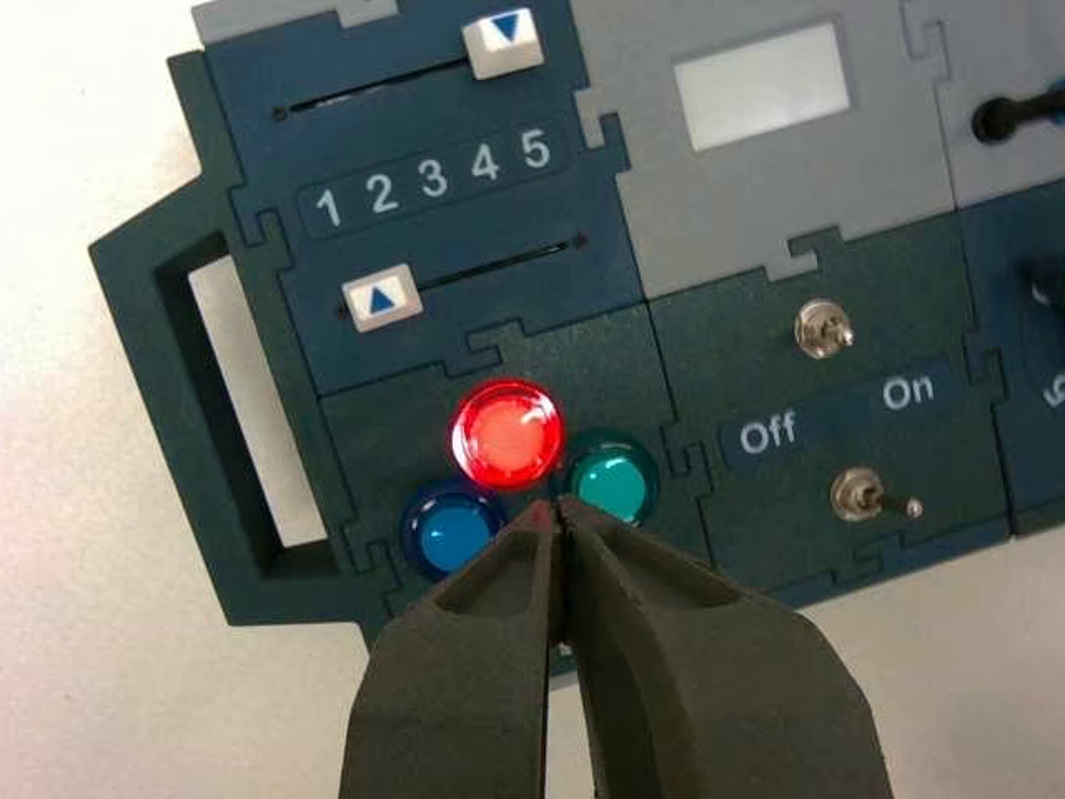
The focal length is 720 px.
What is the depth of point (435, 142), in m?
0.200
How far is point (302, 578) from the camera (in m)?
0.215
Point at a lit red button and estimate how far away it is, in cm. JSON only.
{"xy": [506, 433], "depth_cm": 20.6}
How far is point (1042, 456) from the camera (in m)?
0.230
